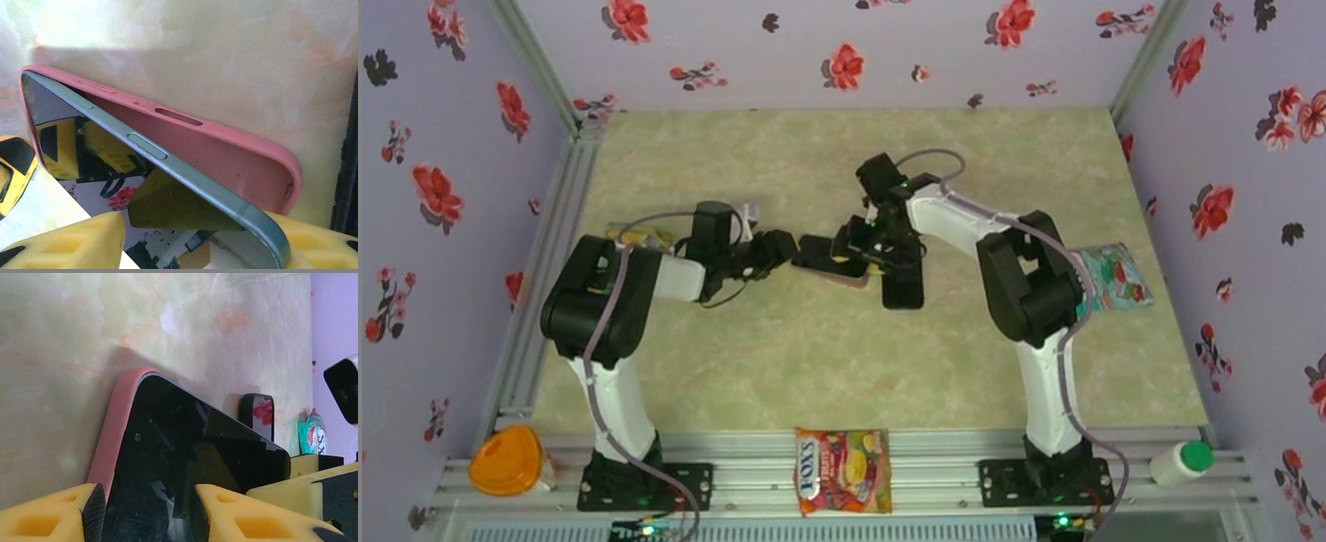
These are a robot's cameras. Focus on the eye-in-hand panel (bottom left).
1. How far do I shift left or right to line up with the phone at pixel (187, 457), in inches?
0.7 inches right
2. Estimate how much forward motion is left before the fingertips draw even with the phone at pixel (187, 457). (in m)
0.032 metres
